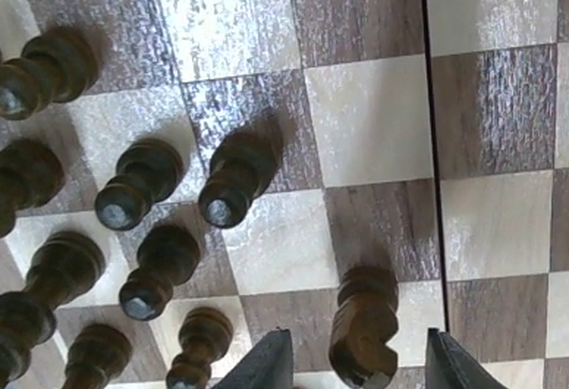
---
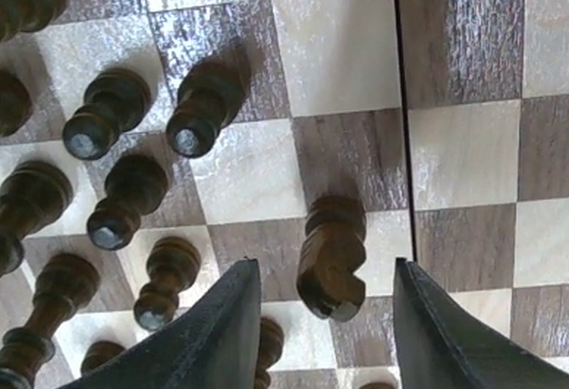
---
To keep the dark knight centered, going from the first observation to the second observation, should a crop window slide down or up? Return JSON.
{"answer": "up"}

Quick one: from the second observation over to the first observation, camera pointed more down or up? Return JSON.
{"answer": "up"}

